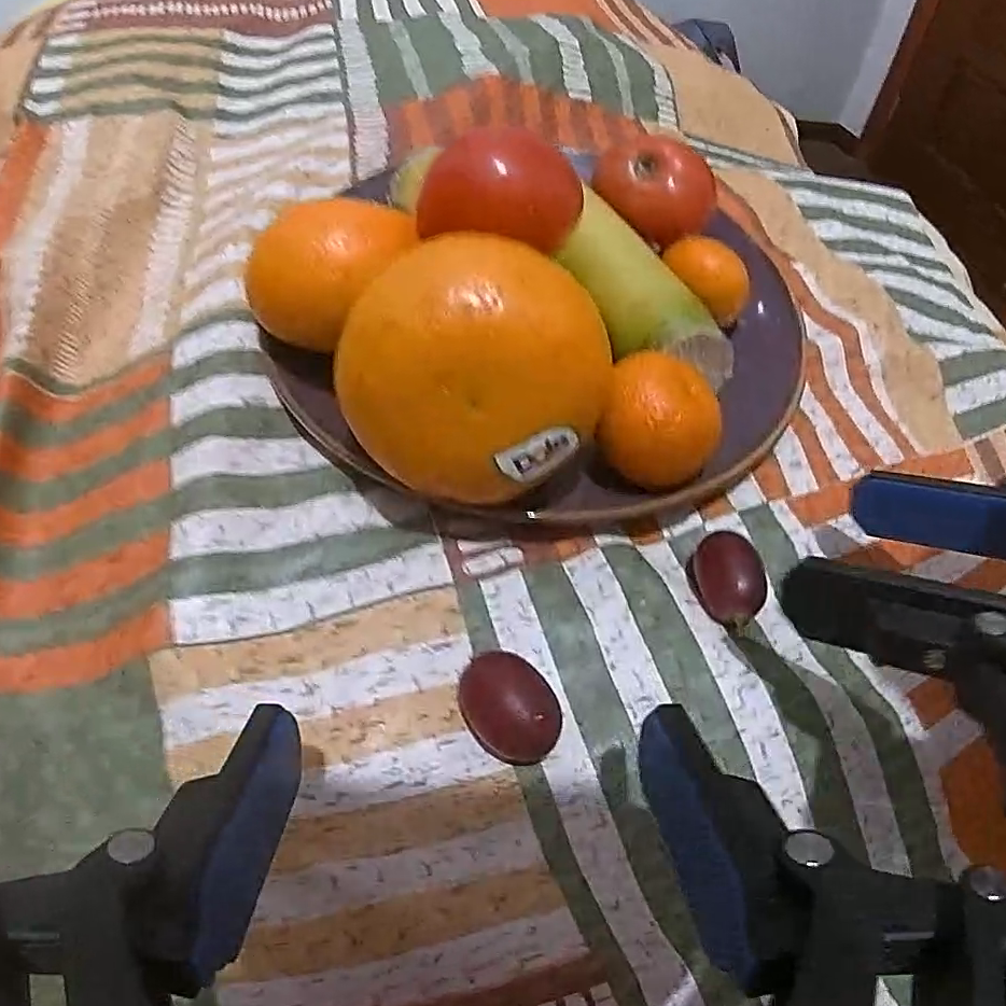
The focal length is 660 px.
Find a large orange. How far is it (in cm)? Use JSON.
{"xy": [470, 367], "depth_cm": 13.6}
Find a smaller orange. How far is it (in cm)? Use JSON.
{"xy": [323, 274], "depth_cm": 16.7}
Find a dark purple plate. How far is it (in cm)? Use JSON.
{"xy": [776, 349], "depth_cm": 20.6}
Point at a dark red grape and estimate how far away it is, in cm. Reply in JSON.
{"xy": [510, 706], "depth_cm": 14.3}
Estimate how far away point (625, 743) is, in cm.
15.2
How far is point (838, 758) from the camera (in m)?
0.145
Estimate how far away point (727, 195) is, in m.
0.273
